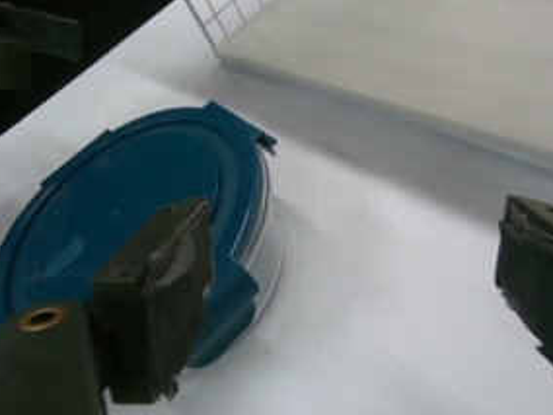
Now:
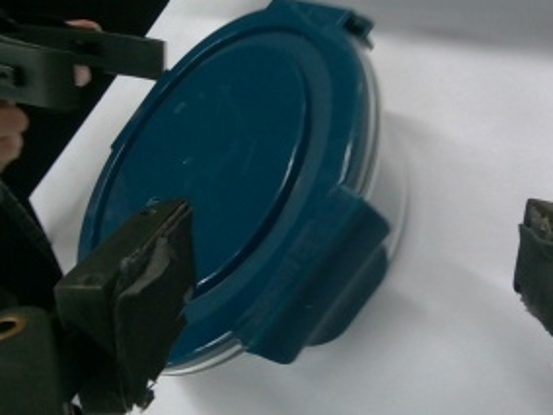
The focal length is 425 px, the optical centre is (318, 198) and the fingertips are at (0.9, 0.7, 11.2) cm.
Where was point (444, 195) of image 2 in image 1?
[309, 271]
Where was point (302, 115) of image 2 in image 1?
[214, 195]
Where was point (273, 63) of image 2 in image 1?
[198, 151]
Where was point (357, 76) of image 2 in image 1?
[257, 174]
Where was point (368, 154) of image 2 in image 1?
[255, 233]
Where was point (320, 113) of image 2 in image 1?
[227, 196]
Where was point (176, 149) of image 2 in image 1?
[105, 200]
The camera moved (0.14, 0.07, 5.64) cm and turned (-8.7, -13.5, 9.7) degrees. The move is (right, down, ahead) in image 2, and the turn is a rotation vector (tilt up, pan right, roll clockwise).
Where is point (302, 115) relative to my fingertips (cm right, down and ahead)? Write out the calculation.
Same point in image 1: (214, 195)
Lens distortion: small
Without the rotation = (214, 195) rotated by (8.7, 13.5, -9.7) degrees = (311, 140)
Parallax in y = 140 − 115 = 25 px
Pixels from centre = 140 − 198 = -58 px
Depth = (focal length × move down − pixels from centre × move ahead) / parallax = (425 × 0.07 − (-58) × 5.64) / 25 = (29.75 − (-327.12)) / 25 = 356.87 / 25 = 14.3 cm
Right of the camera = (x − centre x) × depth / focal length = (302 − 318) × 14.3 / 425 = -0.5 cm
Down from the camera = (y − centre y) × depth / focal length = (115 − 198) × 14.3 / 425 = -2.8 cm
From the fingertips = (right, down, depth) − fingertips = (-0.5, -2.8, 14.3) − (0.9, 0.7, 11.2) = (-1.4, -3.5, 3.1) cm
Is that point where the fingertips would close? no
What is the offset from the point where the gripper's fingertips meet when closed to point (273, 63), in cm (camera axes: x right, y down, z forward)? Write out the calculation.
Same point in image 1: (198, 151)
Lens distortion: small
Without the rotation = (198, 151) rotated by (8.7, 13.5, -9.7) degrees = (288, 100)
Parallax in y = 100 − 63 = 37 px
Pixels from centre = 100 − 198 = -98 px
Depth = (focal length × move down − pixels from centre × move ahead) / parallax = (425 × 0.07 − (-98) × 5.64) / 37 = (29.75 − (-552.72)) / 37 = 582.47 / 37 = 15.7 cm
Right of the camera = (x − centre x) × depth / focal length = (273 − 318) × 15.7 / 425 = -1.7 cm
Down from the camera = (y − centre y) × depth / focal length = (63 − 198) × 15.7 / 425 = -5.0 cm
From the fingertips = (right, down, depth) − fingertips = (-1.7, -5.0, 15.7) − (0.9, 0.7, 11.2) = (-2.6, -5.7, 4.5) cm
Is that point where the fingertips would close? no
